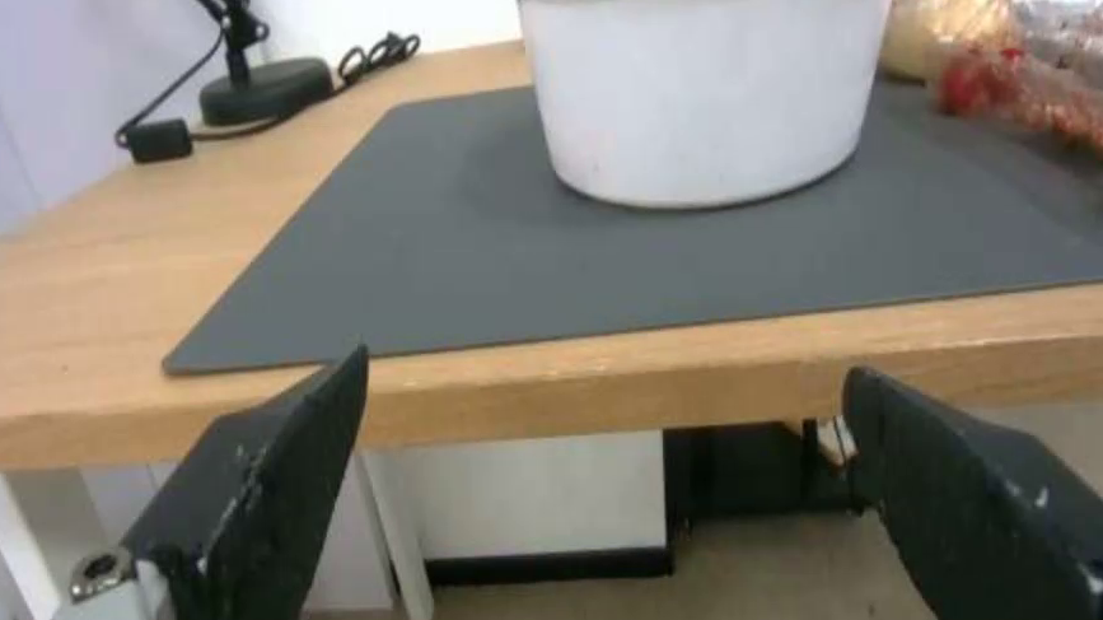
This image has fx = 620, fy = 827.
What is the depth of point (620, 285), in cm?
30.4
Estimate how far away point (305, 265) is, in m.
0.377
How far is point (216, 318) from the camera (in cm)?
34.3
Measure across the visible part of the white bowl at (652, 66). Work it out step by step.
Actual span ≈ 18.7 cm
Edges: (531, 66), (875, 66)
Span in the image = 875 − 531 = 344 px
